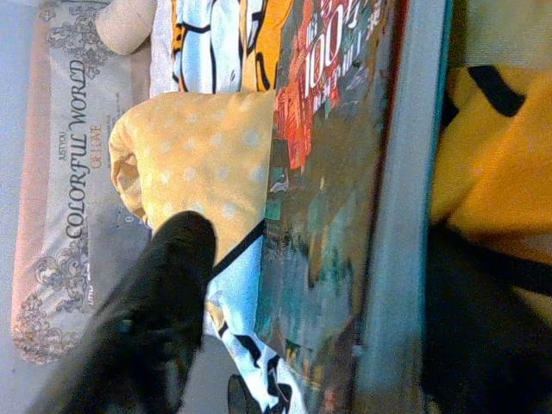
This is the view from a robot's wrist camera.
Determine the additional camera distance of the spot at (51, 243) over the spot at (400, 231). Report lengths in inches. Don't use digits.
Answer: thirty-seven inches
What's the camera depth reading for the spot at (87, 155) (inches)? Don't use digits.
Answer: thirty-nine inches
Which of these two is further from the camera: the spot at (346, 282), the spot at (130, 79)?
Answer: the spot at (130, 79)
